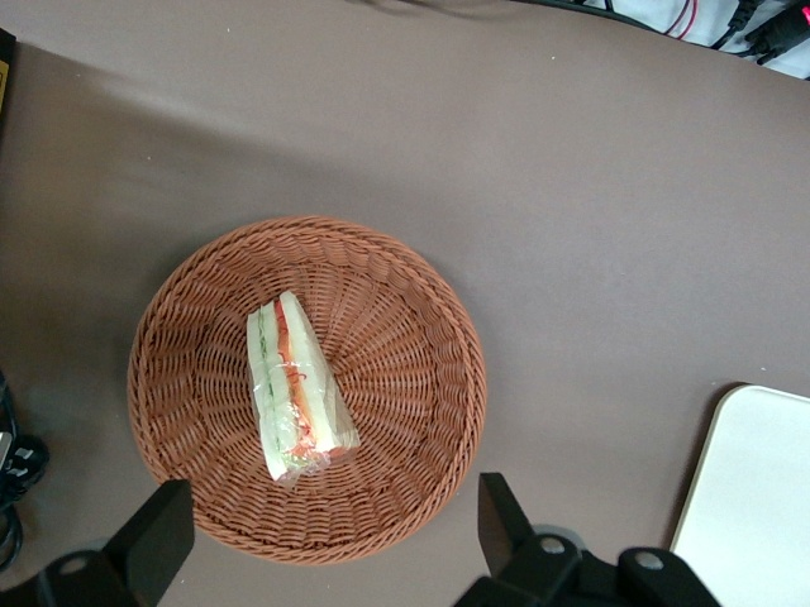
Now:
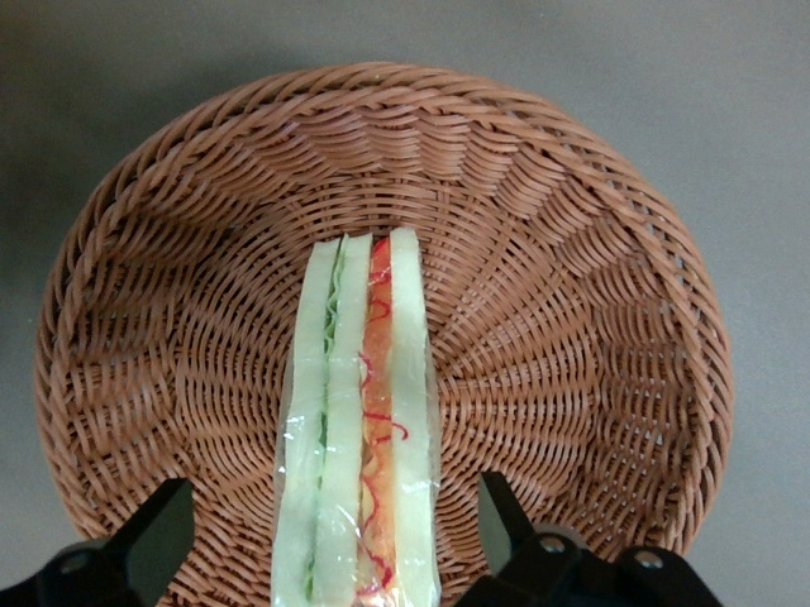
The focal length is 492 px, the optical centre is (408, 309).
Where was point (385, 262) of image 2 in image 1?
[281, 311]
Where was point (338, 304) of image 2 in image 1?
[265, 336]
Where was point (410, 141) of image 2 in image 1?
[273, 251]
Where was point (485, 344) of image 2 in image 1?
[355, 335]
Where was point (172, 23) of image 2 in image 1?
[147, 238]
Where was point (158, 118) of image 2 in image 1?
[154, 284]
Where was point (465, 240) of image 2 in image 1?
[322, 287]
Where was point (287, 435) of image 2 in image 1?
[255, 397]
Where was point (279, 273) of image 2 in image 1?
[237, 338]
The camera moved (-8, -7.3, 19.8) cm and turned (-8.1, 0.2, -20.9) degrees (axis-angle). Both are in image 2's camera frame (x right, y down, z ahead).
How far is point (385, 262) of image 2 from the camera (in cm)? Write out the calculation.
Match in image 1: (281, 311)
Lens distortion: small
Corrected for the turn = (281, 311) rotated by (8.1, -0.2, 20.9) degrees = (298, 196)
Shift in x = 298 − 385 = -87 px
Pixels from centre = 298 − 408 = -110 px
Depth = (focal length × move right − pixels from centre × move ahead) / shift = (492 × (-8) − (-110) × 19.8) / (-87) = (-3936 − (-2178)) / (-87) = -1758 / (-87) = 20.2 cm
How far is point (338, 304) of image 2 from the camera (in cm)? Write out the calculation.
Match in image 1: (265, 336)
Lens distortion: small
Corrected for the turn = (265, 336) rotated by (8.1, -0.2, 20.9) degrees = (274, 214)
Shift in y = 214 − 304 = -90 px
Pixels from centre = 214 − 309 = -95 px
Depth = (focal length × move down − pixels from centre × move ahead) / shift = (492 × (-7.3) − (-95) × 19.8) / (-90) = (-3591.6 − (-1881)) / (-90) = -1710.6 / (-90) = 19.0 cm
